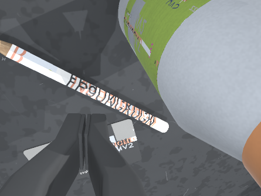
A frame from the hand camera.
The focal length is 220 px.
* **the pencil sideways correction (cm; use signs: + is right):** -1.0
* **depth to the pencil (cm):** 12.9
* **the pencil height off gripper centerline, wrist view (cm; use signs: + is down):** -1.7
